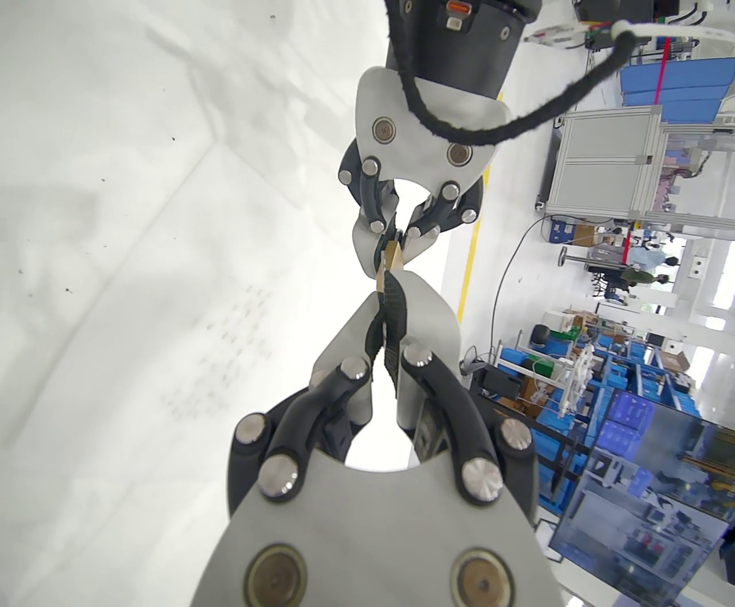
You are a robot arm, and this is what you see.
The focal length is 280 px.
Work out how far the spot at (150, 147) is from the camera's viewpoint. 193 mm
Estimate, in the real 3D scene, the distance from the spot at (150, 147) to the spot at (268, 69). 124 mm
How far into the scene is the spot at (213, 216), counting from the camera? 232 mm
Estimate the camera's range to the spot at (220, 518). 308 mm
What is the distance between the camera and the spot at (268, 69)? 233 mm
What is the distance between the camera and the spot at (325, 114)? 281 mm
